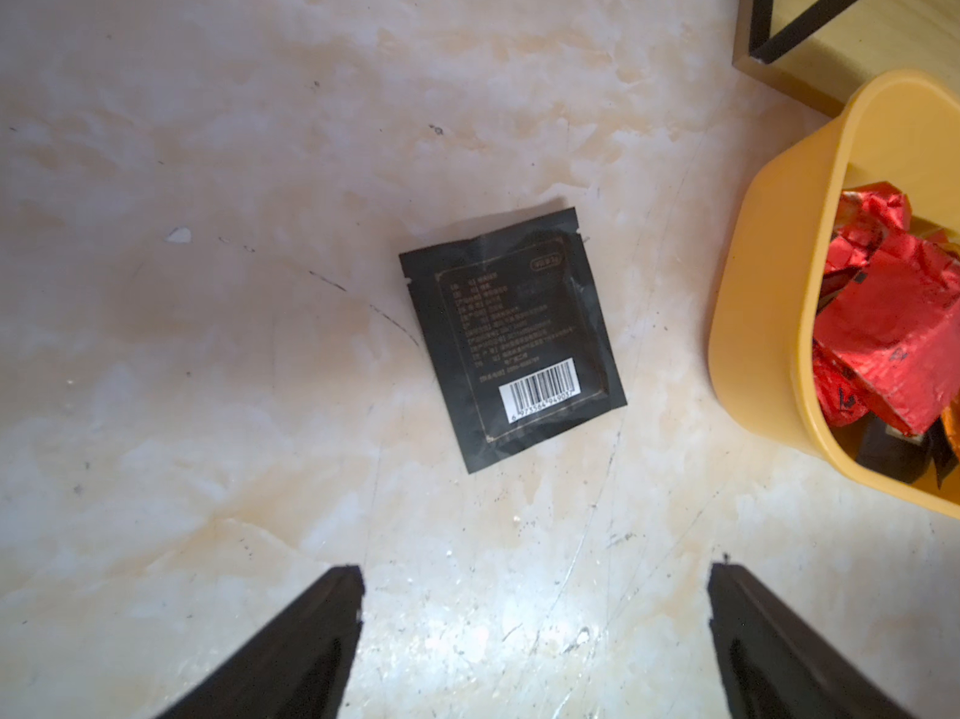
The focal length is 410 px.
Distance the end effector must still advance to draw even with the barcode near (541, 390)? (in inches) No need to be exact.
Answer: around 4 in
